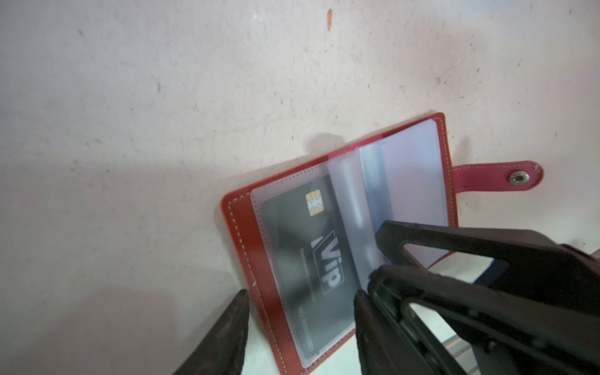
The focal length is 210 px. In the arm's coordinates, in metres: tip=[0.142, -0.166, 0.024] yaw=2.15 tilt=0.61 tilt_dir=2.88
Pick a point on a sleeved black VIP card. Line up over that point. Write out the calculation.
Sleeved black VIP card: at (311, 255)
Going straight down, the gripper lands at: (290, 293)
Gap right in the image ≈ 0.012 m
Gap up in the image ≈ 0.016 m
Image right, in the arm's axes = (cos(yaw), sin(yaw)) = (cos(2.15), sin(2.15)) = (-0.547, 0.837)
Image up, in the arm's axes = (-sin(yaw), cos(yaw)) = (-0.837, -0.547)
Move = gap right * image right + gap up * image up = 0.012 * (-0.547, 0.837) + 0.016 * (-0.837, -0.547) = (-0.020, 0.001) m
Goal = tip + move = (0.142, -0.166) + (-0.020, 0.001) = (0.122, -0.165) m
Length of the move = sqrt((-0.020)^2 + 0.001^2) = 0.02002 m
Lined up already (within 0.02 m)? 0.02002 >= 0.02, so no
